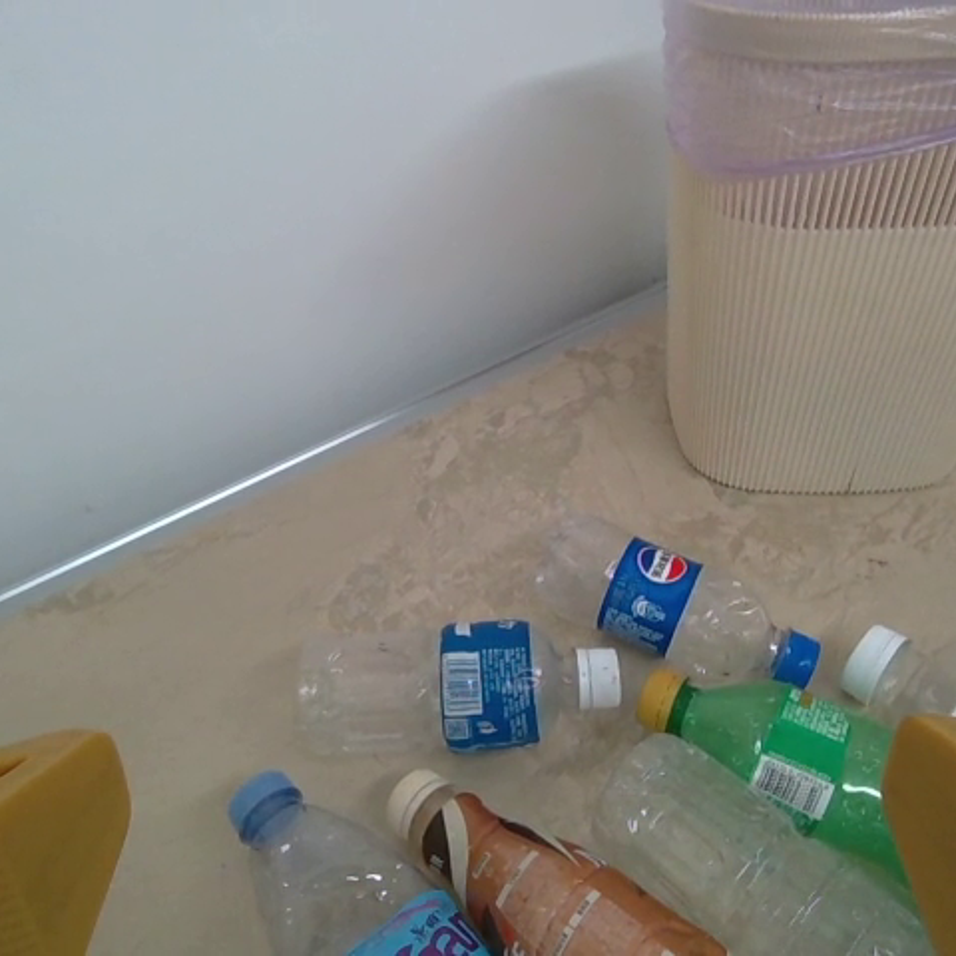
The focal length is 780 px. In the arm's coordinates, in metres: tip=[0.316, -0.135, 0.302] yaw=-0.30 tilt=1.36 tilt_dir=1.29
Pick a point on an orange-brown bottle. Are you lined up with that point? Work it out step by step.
Orange-brown bottle: at (558, 897)
Where the gripper would land if it went straight down: below the image
Gap right in the image ≈ 0.006 m
Gap up in the image ≈ 0.081 m
Image right, in the arm's axes = (cos(yaw), sin(yaw)) = (cos(-0.30), sin(-0.30)) = (0.955, -0.296)
Image up, in the arm's axes = (-sin(yaw), cos(yaw)) = (0.296, 0.955)
Move = gap right * image right + gap up * image up = 0.006 * (0.955, -0.296) + 0.081 * (0.296, 0.955) = (0.030, 0.076) m
Goal = tip + move = (0.316, -0.135) + (0.030, 0.076) = (0.346, -0.059) m
Distance to move = sqrt(0.030^2 + 0.076^2) = 0.082 m
Lined up (within 0.02 m)? 0.082 >= 0.02, so no
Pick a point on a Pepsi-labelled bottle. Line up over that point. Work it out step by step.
Pepsi-labelled bottle: at (678, 598)
Where the gripper would land if it went straight down: below the image
Gap right in the image ≈ 0.078 m
Gap up in the image ≈ 0.230 m
Image right, in the arm's axes = (cos(yaw), sin(yaw)) = (cos(-0.30), sin(-0.30)) = (0.955, -0.296)
Image up, in the arm's axes = (-sin(yaw), cos(yaw)) = (0.296, 0.955)
Move = gap right * image right + gap up * image up = 0.078 * (0.955, -0.296) + 0.230 * (0.296, 0.955) = (0.143, 0.197) m
Goal = tip + move = (0.316, -0.135) + (0.143, 0.197) = (0.459, 0.062) m
Distance to move = sqrt(0.143^2 + 0.197^2) = 0.243 m
Already lined up (within 0.02 m)? 0.243 >= 0.02, so no
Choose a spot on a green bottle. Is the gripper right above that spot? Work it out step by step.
Green bottle: at (797, 747)
Where the gripper would land if it went straight down: below the image
Gap right in the image ≈ 0.114 m
Gap up in the image ≈ 0.138 m
Image right, in the arm's axes = (cos(yaw), sin(yaw)) = (cos(-0.30), sin(-0.30)) = (0.955, -0.296)
Image up, in the arm's axes = (-sin(yaw), cos(yaw)) = (0.296, 0.955)
Move = gap right * image right + gap up * image up = 0.114 * (0.955, -0.296) + 0.138 * (0.296, 0.955) = (0.150, 0.098) m
Goal = tip + move = (0.316, -0.135) + (0.150, 0.098) = (0.466, -0.037) m
Distance to move = sqrt(0.150^2 + 0.098^2) = 0.179 m
Lined up (within 0.02 m)? 0.179 >= 0.02, so no
